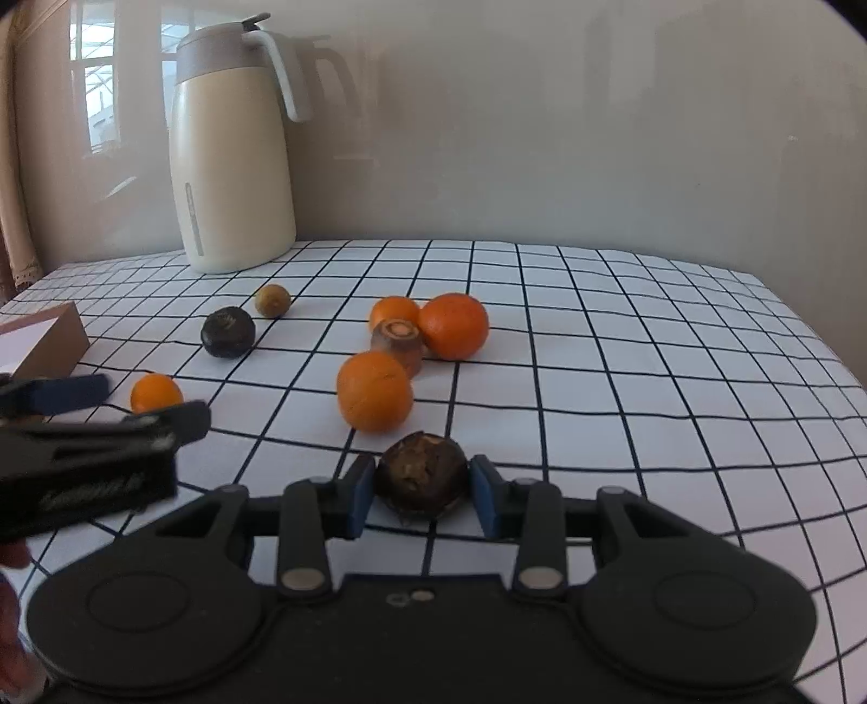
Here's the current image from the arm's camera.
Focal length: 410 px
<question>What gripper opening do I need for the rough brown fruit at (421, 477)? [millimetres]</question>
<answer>~32 mm</answer>
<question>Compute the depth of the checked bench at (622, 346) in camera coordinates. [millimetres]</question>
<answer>~261 mm</answer>
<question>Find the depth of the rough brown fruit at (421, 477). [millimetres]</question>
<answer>~129 mm</answer>
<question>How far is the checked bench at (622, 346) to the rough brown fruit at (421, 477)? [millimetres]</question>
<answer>~199 mm</answer>
